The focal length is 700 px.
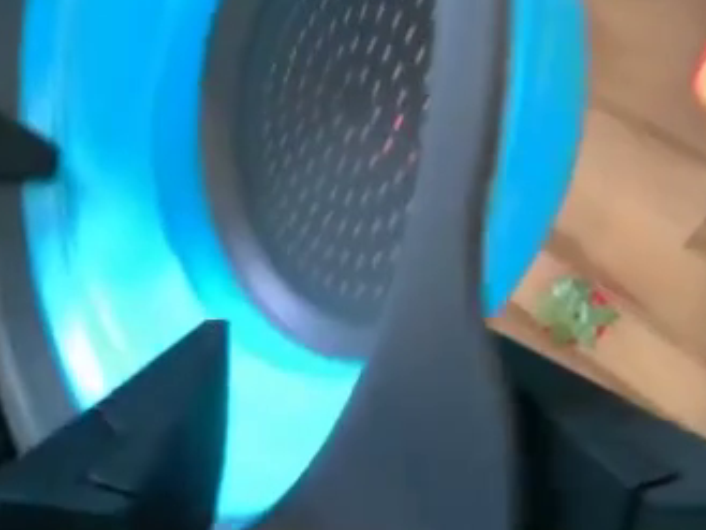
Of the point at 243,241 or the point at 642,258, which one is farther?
the point at 642,258

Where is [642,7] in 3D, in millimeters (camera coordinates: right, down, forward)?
(115, -103, 283)

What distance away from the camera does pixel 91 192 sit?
204 millimetres

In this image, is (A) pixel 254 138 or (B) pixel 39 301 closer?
(A) pixel 254 138

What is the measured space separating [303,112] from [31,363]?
4.09 inches

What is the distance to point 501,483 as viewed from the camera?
2.59 inches

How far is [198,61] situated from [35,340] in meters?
0.09

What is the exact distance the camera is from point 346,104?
0.489ft

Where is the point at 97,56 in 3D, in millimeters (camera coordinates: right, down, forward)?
(-77, -63, 198)

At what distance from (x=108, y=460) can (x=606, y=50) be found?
0.956 feet

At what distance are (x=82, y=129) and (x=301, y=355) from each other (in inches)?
4.15

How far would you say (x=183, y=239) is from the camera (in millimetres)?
192

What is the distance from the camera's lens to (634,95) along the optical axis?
0.994ft

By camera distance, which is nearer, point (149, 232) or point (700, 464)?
point (700, 464)

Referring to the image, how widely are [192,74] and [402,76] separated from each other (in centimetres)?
8.5

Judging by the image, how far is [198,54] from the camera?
194 mm

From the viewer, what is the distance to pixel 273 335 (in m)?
0.17

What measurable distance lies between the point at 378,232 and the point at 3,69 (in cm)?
13.4

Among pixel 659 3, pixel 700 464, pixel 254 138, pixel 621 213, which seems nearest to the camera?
pixel 700 464

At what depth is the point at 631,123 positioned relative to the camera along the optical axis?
309 millimetres

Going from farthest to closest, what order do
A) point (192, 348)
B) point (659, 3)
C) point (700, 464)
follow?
point (659, 3), point (192, 348), point (700, 464)

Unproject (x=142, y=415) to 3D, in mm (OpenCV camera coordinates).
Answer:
(-22, 15, 70)

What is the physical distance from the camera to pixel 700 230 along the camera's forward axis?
12.46 inches
